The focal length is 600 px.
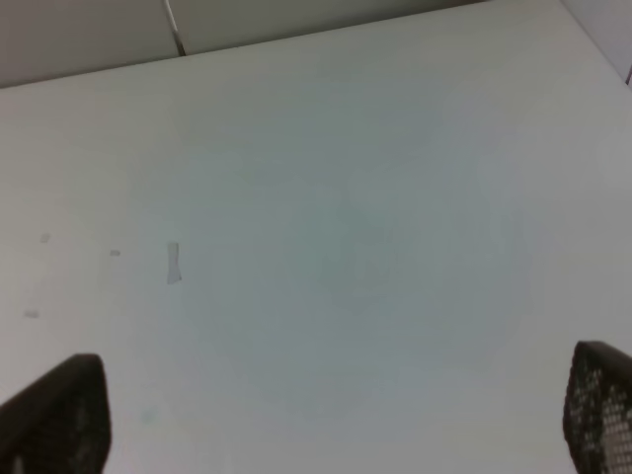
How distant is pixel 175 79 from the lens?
0.624m

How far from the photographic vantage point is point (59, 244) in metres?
0.495

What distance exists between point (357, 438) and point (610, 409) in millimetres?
293

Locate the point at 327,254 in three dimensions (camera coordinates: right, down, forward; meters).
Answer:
(0.007, 0.013, 0.465)

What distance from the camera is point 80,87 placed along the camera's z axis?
627 millimetres

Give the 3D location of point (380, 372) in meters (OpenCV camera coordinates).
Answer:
(0.041, 0.089, 0.399)

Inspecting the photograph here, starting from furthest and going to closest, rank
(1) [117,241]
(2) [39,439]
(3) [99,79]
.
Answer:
(3) [99,79]
(1) [117,241]
(2) [39,439]

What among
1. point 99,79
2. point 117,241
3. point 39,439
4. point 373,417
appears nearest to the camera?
point 39,439

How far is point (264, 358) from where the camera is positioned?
41.3cm

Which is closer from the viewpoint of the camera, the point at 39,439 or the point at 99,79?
the point at 39,439

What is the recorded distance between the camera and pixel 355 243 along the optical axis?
18.48 inches

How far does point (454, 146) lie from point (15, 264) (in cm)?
37.7

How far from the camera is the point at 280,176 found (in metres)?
0.523

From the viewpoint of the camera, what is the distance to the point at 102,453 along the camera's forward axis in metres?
0.105

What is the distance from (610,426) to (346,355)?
318 mm

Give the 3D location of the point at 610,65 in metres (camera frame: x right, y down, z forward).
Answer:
(0.278, -0.164, 0.579)

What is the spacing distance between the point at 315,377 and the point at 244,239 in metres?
0.135

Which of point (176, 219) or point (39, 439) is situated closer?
point (39, 439)

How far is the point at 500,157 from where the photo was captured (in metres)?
0.514

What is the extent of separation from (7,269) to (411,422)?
33.6 centimetres

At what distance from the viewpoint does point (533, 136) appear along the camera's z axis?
0.526m

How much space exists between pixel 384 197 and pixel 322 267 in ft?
0.279

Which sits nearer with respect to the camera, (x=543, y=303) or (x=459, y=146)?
(x=543, y=303)
